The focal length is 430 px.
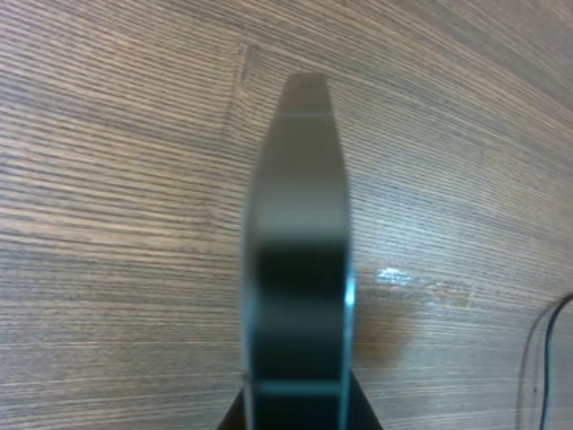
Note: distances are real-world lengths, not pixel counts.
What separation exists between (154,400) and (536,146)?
0.292 m

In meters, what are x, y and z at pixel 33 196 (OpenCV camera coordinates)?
(-0.091, -0.007, 0.157)

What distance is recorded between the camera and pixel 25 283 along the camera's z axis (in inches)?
6.24

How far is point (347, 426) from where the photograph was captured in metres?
0.061

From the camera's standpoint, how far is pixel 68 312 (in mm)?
166

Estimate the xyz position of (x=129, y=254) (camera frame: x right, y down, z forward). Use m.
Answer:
(-0.063, 0.016, 0.174)

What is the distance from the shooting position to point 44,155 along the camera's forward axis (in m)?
0.157

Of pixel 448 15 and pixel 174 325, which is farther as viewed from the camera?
pixel 448 15

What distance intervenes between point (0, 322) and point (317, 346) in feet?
0.488

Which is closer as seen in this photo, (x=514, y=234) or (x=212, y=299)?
(x=212, y=299)

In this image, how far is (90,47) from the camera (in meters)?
0.161

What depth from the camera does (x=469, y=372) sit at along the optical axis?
28.8 centimetres

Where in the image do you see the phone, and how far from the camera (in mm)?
(298, 247), 53 mm

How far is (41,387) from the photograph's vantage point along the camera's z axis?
0.539 feet

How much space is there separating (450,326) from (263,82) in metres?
0.194

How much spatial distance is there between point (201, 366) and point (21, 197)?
10.1 cm

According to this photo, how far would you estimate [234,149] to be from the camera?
0.191 metres

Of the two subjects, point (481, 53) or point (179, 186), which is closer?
point (179, 186)
